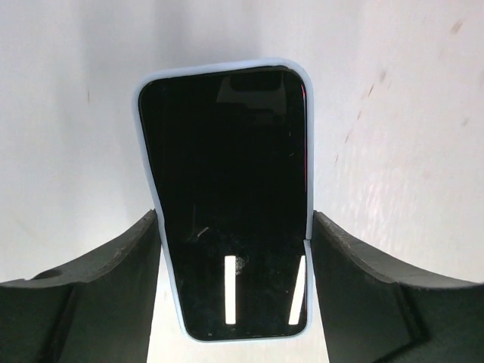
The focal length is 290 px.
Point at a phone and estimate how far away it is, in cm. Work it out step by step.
Location: (224, 128)
Opposite edges: (155, 205), (312, 196)
Apparent size = √((312 - 155)² + (205 - 196)²) = 157 px
Real size ≈ 7.7 cm
Distance from the camera = focal length · real size / apparent size = 290 · 7.7 / 157 = 14.2 cm
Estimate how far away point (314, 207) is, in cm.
19.6
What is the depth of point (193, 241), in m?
0.149
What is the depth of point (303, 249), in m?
0.151
